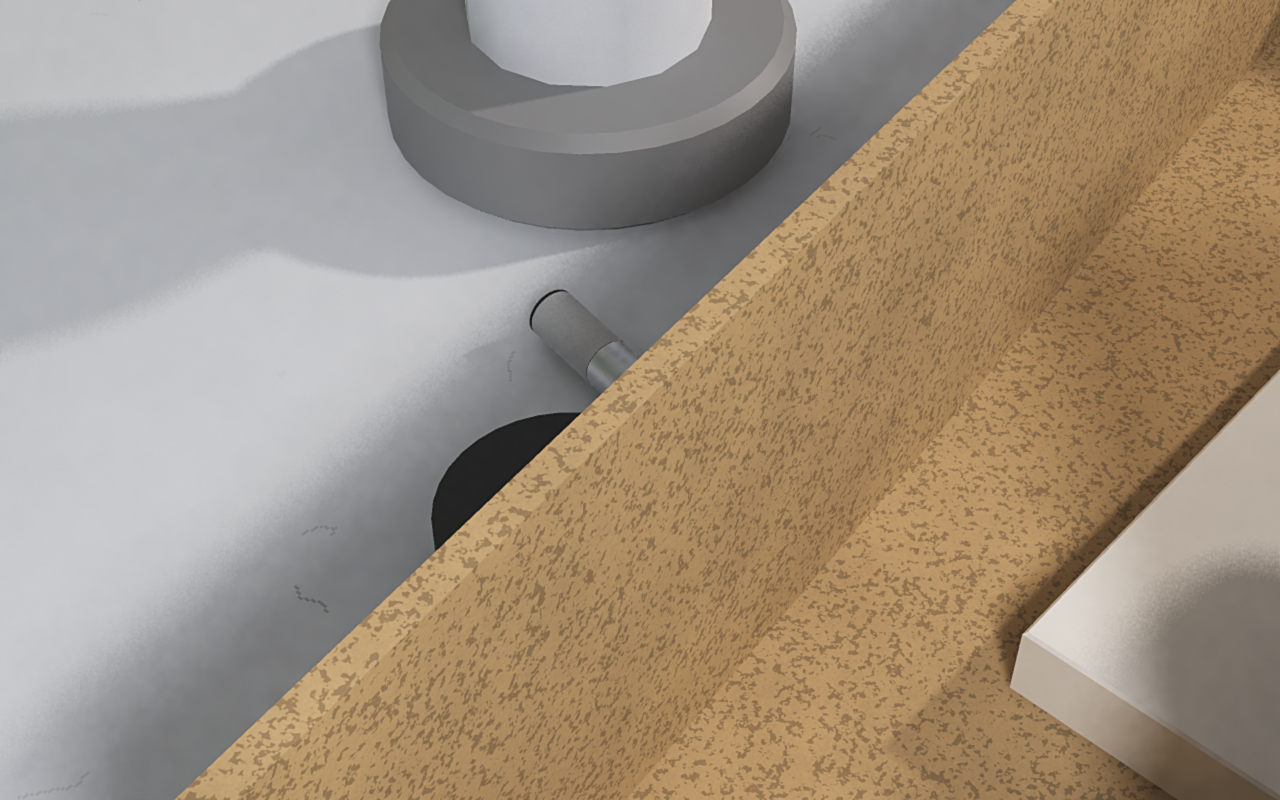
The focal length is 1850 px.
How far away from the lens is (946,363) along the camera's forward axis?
456 millimetres

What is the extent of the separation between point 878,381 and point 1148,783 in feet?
0.347

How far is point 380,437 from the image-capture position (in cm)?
48.0

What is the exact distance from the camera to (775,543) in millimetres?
409

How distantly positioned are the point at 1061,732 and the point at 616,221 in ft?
0.659

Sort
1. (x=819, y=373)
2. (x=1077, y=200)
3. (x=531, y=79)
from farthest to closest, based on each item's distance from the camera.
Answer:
(x=531, y=79)
(x=1077, y=200)
(x=819, y=373)

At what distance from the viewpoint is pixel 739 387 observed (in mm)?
353

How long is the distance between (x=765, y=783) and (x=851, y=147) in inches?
9.17

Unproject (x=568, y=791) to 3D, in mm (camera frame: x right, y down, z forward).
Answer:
(-14, 78, 369)

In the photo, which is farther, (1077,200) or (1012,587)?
(1077,200)

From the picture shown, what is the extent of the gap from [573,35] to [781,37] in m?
0.067

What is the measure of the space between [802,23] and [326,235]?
18.1cm

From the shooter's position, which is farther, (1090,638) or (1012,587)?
(1012,587)

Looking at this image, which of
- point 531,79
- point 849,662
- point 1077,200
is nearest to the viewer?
point 849,662

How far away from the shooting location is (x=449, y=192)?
542 mm

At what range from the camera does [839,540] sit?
44.6 cm

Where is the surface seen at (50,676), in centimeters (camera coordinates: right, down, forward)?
(-13.6, 6.4, 42.6)

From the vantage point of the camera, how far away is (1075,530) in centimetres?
45.4

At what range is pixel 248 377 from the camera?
49.5 cm

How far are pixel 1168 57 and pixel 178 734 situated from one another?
1.028 ft

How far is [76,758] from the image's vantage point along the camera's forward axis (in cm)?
41.0

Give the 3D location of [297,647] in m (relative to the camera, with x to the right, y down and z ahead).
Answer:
(-0.080, 0.058, 0.432)
